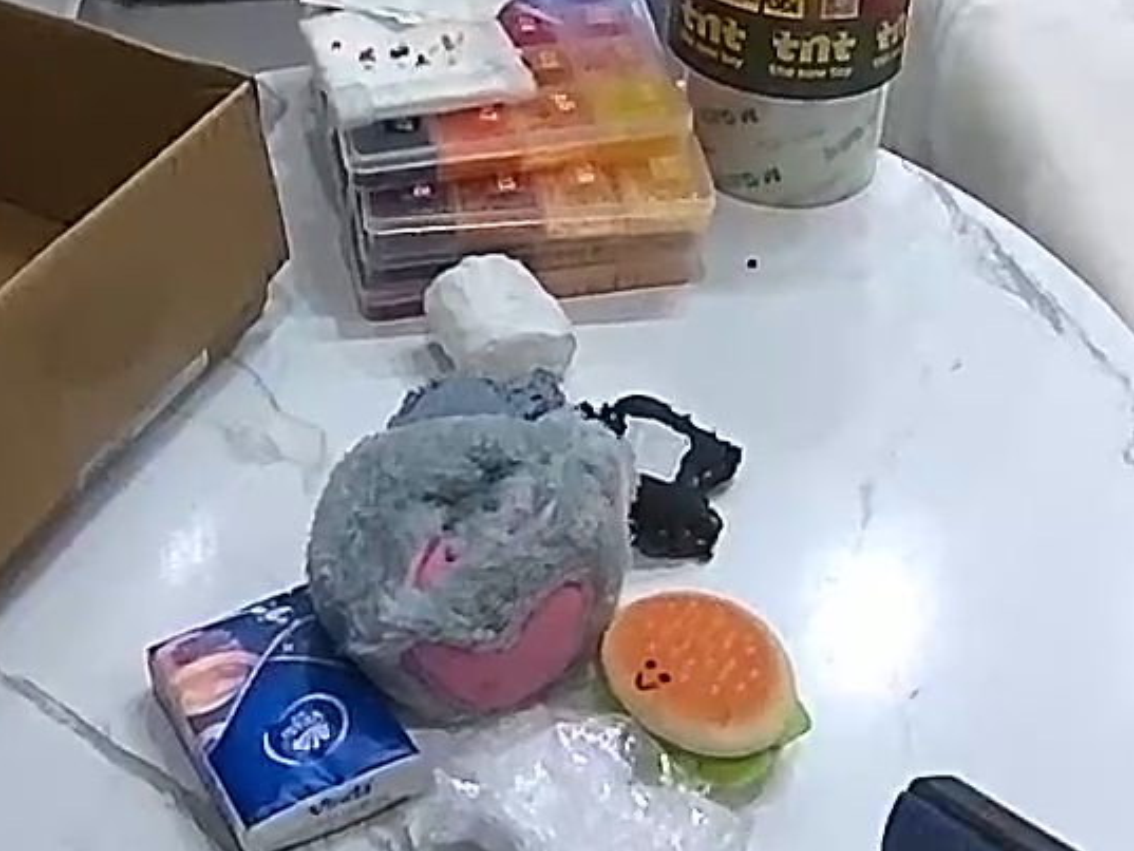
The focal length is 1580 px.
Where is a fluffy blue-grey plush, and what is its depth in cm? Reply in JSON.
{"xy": [474, 539], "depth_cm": 42.2}
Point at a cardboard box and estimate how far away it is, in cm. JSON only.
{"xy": [28, 319], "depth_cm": 45.8}
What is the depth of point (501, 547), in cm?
41.2
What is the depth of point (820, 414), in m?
0.534
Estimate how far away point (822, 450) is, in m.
0.520
